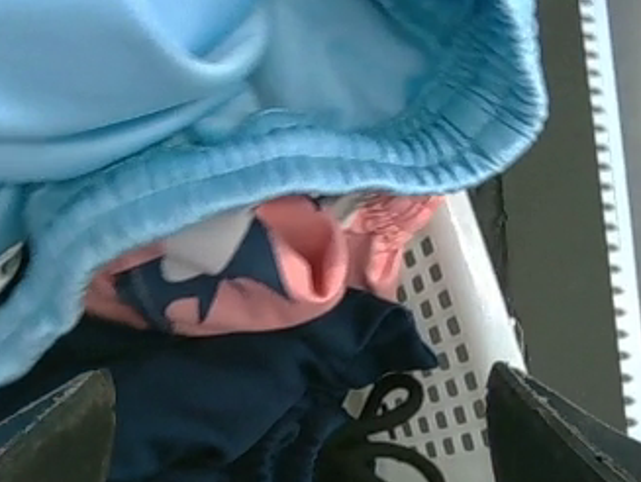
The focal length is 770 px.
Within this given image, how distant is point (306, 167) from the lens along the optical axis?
0.190 meters

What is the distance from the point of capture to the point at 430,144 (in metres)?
0.215

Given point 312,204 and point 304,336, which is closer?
point 312,204

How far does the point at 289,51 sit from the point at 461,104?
0.050m

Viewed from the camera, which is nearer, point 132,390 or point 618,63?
point 132,390

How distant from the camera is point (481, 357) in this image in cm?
26.5

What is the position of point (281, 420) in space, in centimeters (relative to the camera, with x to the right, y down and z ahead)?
(-1.3, 6.1, 25.7)

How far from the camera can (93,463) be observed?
5.24 inches

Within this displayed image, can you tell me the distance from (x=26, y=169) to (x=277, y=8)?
7.3 centimetres

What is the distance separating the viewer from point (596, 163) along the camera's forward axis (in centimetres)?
40.2

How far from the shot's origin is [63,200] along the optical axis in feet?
0.617

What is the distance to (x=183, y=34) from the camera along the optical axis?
0.171 m

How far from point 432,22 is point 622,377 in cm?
23.0

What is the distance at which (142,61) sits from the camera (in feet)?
0.535

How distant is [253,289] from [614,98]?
277mm

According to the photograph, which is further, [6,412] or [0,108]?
[6,412]

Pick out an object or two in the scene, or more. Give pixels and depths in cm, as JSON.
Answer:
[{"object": "pink-patterned cloth", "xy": [238, 261], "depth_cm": 21.4}, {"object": "shorts", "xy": [61, 36], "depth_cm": 15.5}]

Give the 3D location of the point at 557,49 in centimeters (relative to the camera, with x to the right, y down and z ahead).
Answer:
(12.7, -10.2, 42.1)
